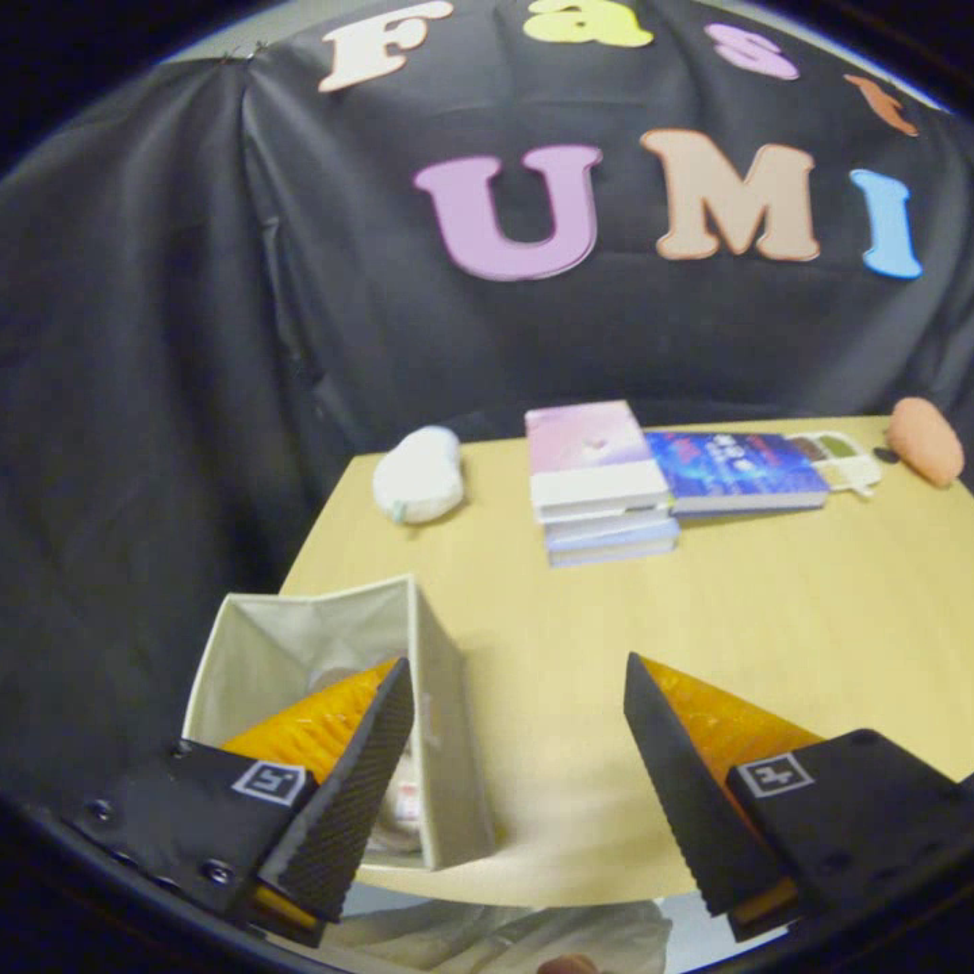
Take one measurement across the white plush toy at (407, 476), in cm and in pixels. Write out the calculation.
Actual span ~ 12.5 cm
Edge pixels: (373, 480), (460, 471)
Span in the image = sqrt((460 - 373)**2 + (480 - 471)**2) = 87 px
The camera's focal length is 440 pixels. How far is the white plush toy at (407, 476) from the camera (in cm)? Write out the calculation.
Depth = focal length * actual span / span in the image = 440 * 12.5 / 87 = 63.2 cm
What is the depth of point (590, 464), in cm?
55.4
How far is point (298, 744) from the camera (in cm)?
8.4
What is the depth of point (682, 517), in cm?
54.1
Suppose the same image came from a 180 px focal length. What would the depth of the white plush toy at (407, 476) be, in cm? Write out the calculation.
Depth = focal length * actual span / span in the image = 180 * 12.5 / 87 = 25.9 cm
